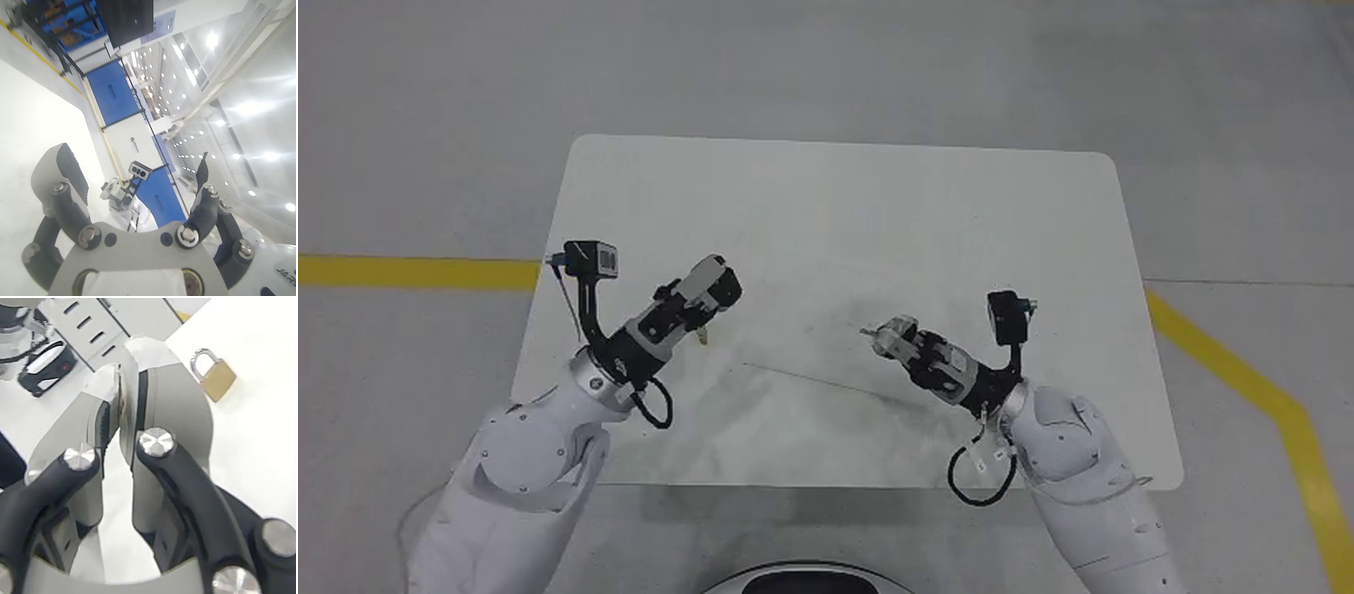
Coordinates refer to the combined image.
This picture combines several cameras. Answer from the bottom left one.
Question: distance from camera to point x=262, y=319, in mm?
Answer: Roughly 475 mm from the viewpoint.

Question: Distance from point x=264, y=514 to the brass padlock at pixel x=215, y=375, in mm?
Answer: 186 mm

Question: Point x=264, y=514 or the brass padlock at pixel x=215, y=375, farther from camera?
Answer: The more distant is the brass padlock at pixel x=215, y=375.

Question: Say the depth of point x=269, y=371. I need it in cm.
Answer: 40 cm or so.

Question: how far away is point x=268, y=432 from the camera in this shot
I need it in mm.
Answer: The depth is 344 mm.

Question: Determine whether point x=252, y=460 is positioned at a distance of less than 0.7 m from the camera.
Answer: Yes

